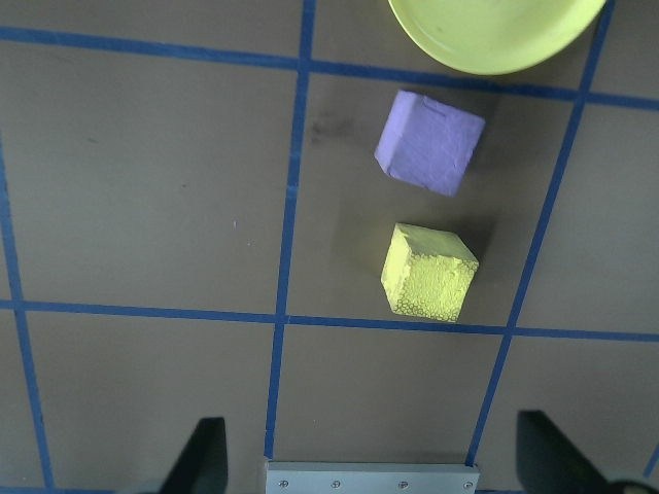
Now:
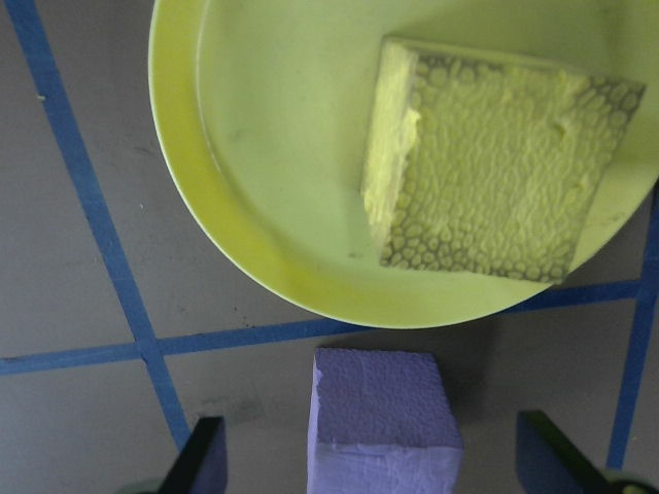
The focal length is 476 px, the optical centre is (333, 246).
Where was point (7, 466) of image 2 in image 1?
[175, 137]
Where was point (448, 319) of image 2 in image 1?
[483, 70]
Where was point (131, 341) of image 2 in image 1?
[296, 56]
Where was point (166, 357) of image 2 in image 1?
[310, 74]
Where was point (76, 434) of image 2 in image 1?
[232, 120]
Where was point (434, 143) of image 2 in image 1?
out of view
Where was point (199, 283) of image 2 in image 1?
[349, 26]
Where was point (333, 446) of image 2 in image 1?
[423, 101]
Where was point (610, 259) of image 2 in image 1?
[564, 72]
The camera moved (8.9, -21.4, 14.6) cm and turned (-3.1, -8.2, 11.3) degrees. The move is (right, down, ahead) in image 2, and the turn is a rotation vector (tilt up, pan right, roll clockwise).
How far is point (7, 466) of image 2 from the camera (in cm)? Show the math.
Match in image 1: (175, 137)
Lens distortion: small
Without the rotation = (175, 137) rotated by (3.1, 8.2, -11.3) degrees = (226, 140)
Parallax in y = 140 - 466 = -326 px
Pixels from centre = 140 - 246 = -106 px
Depth = (focal length * move down - pixels from centre * move ahead) / parallax = (476 * (-21.4) - (-106) * 14.6) / (-326) = (-10186.4 - (-1547.6)) / (-326) = -8638.8 / (-326) = 26.5 cm
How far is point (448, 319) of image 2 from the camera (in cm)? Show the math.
Match in image 1: (483, 70)
Lens distortion: small
Without the rotation = (483, 70) rotated by (3.1, 8.2, -11.3) degrees = (522, -5)
Parallax in y = -5 - 319 = -324 px
Pixels from centre = -5 - 246 = -251 px
Depth = (focal length * move down - pixels from centre * move ahead) / parallax = (476 * (-21.4) - (-251) * 14.6) / (-324) = (-10186.4 - (-3664.6)) / (-324) = -6521.8 / (-324) = 20.1 cm
